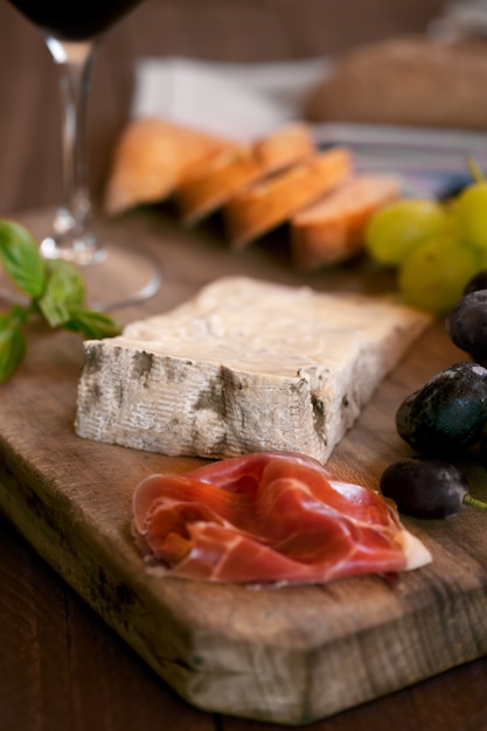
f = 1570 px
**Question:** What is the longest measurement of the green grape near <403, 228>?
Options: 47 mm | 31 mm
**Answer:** 31 mm

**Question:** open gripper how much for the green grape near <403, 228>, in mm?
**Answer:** 18 mm

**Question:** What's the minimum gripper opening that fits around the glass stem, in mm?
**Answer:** 8 mm

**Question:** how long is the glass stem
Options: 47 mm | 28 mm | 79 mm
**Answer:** 79 mm

